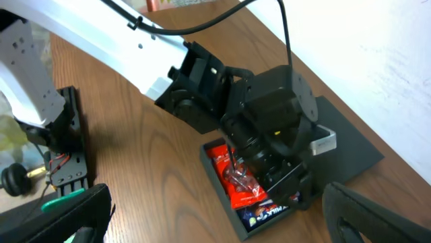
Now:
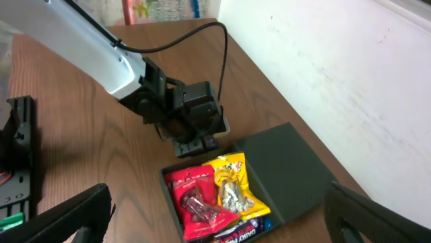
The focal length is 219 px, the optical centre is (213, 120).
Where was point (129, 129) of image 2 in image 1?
[165, 111]
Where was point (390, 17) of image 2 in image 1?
out of view
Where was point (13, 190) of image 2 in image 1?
[73, 169]
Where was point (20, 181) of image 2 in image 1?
[77, 162]
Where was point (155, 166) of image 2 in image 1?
[196, 143]
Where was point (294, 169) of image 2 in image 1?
hidden
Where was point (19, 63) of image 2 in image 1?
[59, 56]
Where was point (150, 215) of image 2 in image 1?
[194, 189]
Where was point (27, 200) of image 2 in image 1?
[85, 178]
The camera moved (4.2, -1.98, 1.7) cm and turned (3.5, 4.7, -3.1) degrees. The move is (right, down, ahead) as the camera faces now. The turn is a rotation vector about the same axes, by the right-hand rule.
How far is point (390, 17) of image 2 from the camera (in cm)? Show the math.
In image 1: out of view, so can't triangulate
Estimated depth: about 47.6 cm
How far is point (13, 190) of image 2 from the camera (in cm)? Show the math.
In image 1: (73, 169)
Lens distortion: small
With the camera's turn undone = (73, 169) rotated by (-3.5, -4.7, 3.1) degrees = (41, 178)
Disparity in x = 41 - 13 = 28 px
Pixels from centre = 41 - 213 = -172 px
Depth = (focal length * move right - pixels from centre * move ahead) / disparity = (219 * 4.2 - (-172) * 1.7) / 28 = (919.8 - (-292.4)) / 28 = 1212.2 / 28 = 43.3 cm
